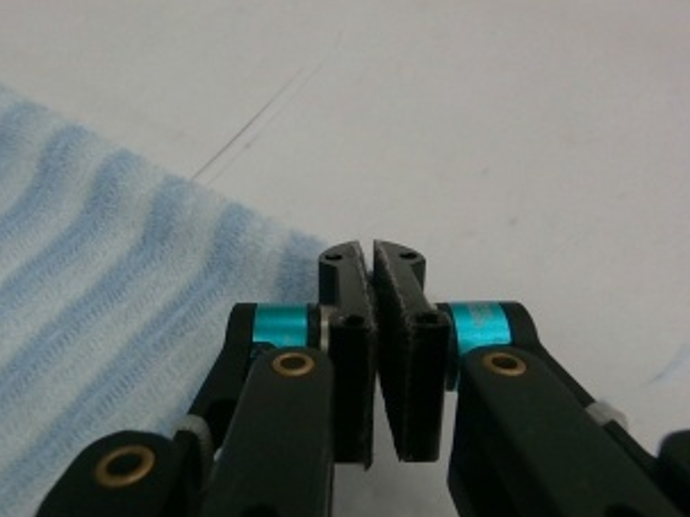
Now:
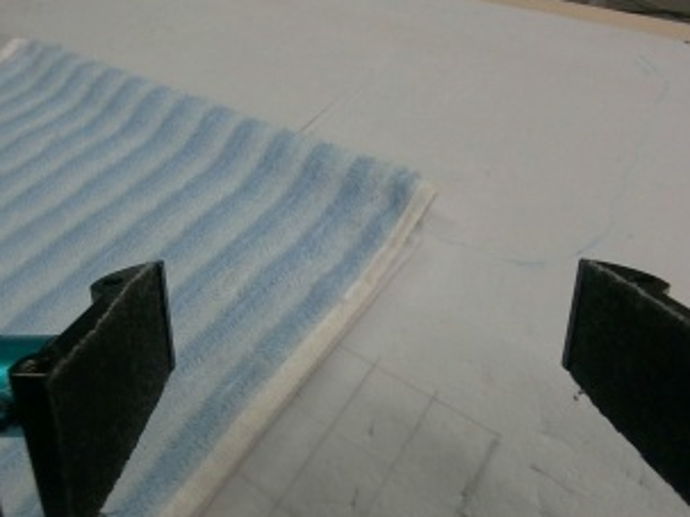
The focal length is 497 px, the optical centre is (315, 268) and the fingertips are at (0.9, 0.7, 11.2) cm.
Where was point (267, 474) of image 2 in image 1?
out of view
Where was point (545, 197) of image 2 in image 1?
[602, 265]
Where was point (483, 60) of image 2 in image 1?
[499, 18]
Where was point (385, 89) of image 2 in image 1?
[356, 72]
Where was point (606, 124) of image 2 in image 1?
[682, 129]
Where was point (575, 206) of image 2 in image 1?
[648, 283]
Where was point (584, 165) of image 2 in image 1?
[655, 205]
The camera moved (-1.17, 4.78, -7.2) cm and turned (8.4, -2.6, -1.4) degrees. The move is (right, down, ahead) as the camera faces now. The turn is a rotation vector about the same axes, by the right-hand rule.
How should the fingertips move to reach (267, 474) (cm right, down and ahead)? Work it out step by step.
In image 1: out of view, so can't triangulate
Estimated depth ≈ 13.1 cm
Right of the camera = (x − centre x) × depth / focal length = (267 − 315) × 13.1 / 497 = -1.3 cm
Down from the camera = (y − centre y) × depth / focal length = (474 − 268) × 13.1 / 497 = 5.4 cm
Offset = (right, down, depth) − fingertips = (-1.3, 5.4, 13.1) − (0.9, 0.7, 11.2) = (-2.2, 4.7, 1.9) cm
Would closing now pinch that exact spot? no
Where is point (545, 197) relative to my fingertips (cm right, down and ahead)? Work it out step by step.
In image 1: (602, 265)
Lens distortion: small
Corrected for the turn = (602, 265) rotated by (-8.4, 2.6, 1.4) degrees = (635, 347)
Disparity in y = 347 − 197 = 150 px
Pixels from centre = 347 − 268 = 79 px
Depth = (focal length × move down − pixels from centre × move ahead) / disparity = (497 × 4.78 − 79 × (-7.2)) / 150 = (2375.66 − (-568.8)) / 150 = 2944.46 / 150 = 19.6 cm
Right of the camera = (x − centre x) × depth / focal length = (545 − 315) × 19.6 / 497 = 9.1 cm
Down from the camera = (y − centre y) × depth / focal length = (197 − 268) × 19.6 / 497 = -2.8 cm
Offset = (right, down, depth) − fingertips = (9.1, -2.8, 19.6) − (0.9, 0.7, 11.2) = (8.2, -3.5, 8.4) cm
Would closing now pinch that exact spot? no
